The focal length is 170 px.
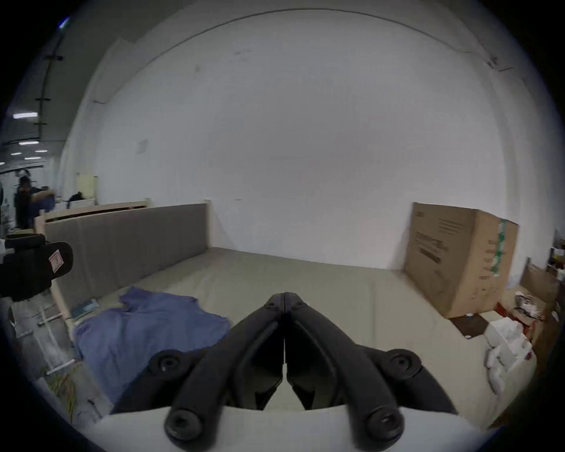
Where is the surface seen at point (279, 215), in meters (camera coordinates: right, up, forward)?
(-0.018, 0.074, 1.150)

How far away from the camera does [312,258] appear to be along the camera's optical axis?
45.06 inches

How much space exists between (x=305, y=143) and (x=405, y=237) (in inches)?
37.55

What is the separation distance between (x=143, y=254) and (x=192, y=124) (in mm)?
1179

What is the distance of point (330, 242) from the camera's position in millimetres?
1102

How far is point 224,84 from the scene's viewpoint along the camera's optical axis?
104.1 cm

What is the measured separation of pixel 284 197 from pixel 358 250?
0.625 metres

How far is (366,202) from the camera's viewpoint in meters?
1.006

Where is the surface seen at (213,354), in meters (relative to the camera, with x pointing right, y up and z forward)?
(-0.027, -0.050, 0.050)

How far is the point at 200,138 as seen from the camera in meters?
1.184

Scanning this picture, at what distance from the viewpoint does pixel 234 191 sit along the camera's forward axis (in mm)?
1197

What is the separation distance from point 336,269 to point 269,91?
1.362 meters

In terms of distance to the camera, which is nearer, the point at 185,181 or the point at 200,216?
the point at 200,216

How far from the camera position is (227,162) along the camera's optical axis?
117.1 centimetres

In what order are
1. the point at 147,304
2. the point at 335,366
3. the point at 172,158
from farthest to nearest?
the point at 172,158
the point at 147,304
the point at 335,366

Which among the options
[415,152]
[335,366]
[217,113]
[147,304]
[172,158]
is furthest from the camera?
[172,158]

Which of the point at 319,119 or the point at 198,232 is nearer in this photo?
the point at 319,119

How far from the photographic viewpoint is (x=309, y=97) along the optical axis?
0.945 m

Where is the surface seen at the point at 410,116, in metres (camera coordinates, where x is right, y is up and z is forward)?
(0.919, 0.782, 0.788)

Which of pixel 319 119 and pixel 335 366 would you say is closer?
pixel 335 366

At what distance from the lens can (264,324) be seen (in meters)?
0.074

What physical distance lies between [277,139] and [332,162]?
41.2 cm

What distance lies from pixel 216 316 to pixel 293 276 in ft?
1.596
